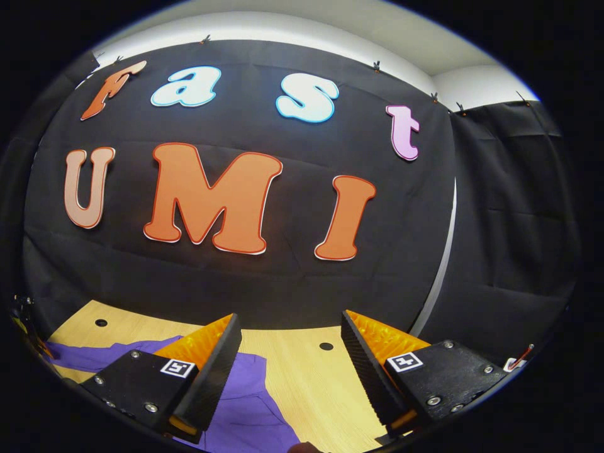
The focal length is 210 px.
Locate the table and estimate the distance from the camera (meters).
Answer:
(313, 384), 0.406 meters

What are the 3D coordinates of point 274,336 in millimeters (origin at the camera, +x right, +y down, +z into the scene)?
(-94, 466, 646)

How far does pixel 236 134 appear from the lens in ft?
1.51

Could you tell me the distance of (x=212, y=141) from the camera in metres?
0.45

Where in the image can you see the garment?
(250, 409)

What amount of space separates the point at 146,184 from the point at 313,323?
2.647ft

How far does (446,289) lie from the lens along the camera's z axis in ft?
2.42

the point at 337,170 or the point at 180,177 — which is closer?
the point at 180,177

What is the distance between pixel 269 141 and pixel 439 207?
0.76m

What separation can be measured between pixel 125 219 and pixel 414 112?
1.14m

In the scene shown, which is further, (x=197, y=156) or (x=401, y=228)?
(x=401, y=228)

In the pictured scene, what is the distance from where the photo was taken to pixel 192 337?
3.67 inches

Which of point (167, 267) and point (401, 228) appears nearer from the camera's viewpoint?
point (167, 267)

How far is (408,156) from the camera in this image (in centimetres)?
64.8

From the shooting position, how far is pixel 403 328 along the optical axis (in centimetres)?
85.5

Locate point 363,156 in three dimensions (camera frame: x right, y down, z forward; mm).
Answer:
(200, -253, 588)

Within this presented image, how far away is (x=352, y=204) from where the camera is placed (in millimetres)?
612

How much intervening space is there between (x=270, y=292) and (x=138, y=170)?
0.59 metres

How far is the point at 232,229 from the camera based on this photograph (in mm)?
508
